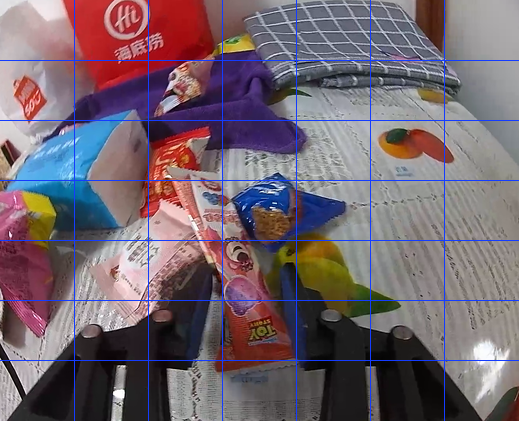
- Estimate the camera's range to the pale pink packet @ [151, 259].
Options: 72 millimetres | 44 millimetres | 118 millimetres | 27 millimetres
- 118 millimetres
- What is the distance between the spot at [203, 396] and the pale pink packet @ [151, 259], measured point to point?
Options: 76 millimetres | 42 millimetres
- 76 millimetres
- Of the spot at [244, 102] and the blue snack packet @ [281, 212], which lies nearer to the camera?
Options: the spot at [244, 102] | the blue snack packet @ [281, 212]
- the blue snack packet @ [281, 212]
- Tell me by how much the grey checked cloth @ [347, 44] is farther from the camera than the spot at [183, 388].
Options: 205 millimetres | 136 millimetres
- 205 millimetres
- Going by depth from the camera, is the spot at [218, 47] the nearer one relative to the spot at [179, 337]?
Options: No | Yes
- No
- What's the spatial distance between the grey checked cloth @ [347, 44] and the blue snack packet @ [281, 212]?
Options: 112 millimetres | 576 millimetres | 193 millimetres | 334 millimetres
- 334 millimetres
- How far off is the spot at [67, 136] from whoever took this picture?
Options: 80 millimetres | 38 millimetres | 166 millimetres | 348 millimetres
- 166 millimetres
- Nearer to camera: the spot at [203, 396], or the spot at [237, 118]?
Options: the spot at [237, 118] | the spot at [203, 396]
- the spot at [203, 396]
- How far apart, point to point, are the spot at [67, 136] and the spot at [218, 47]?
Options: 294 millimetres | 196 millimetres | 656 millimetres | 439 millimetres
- 294 millimetres
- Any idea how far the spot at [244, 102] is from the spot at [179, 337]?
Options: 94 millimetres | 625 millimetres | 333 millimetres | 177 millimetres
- 177 millimetres
